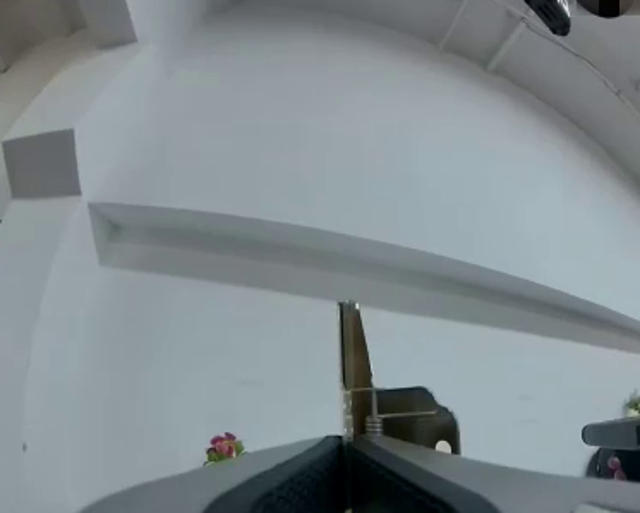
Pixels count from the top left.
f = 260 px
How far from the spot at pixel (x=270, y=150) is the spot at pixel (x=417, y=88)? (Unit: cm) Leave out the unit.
84.1
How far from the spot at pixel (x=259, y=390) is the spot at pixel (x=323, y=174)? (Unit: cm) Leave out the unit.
68.4
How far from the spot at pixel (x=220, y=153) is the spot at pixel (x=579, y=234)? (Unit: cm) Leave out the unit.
158.0
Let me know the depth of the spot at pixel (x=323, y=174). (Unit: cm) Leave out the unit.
81.9
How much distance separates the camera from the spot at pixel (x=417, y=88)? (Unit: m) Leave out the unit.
1.147
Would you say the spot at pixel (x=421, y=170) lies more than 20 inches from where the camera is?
Yes.
